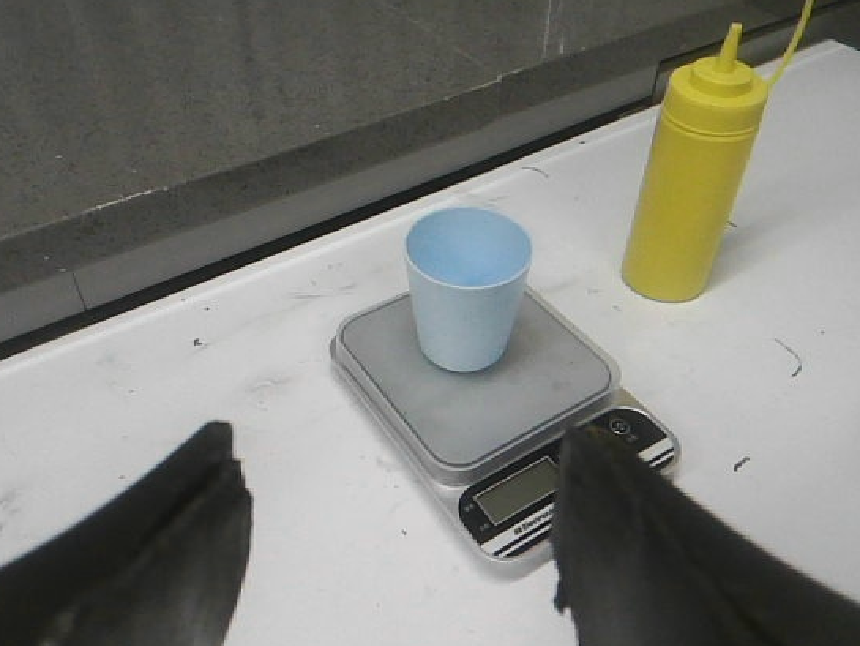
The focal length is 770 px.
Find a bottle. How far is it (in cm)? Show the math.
Pixel: (715, 98)
Endpoints: (663, 104), (753, 141)
Apparent size = sqrt((753 - 663)^2 + (141 - 104)^2) = 97 px
Real size: about 6.2 cm
Depth = focal length * real size / apparent size = 770 * 6.2 / 97 = 49.2 cm
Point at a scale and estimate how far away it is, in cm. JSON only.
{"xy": [480, 435], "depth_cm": 44.9}
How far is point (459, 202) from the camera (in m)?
0.685
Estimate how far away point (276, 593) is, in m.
0.419
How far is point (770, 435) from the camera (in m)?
0.494
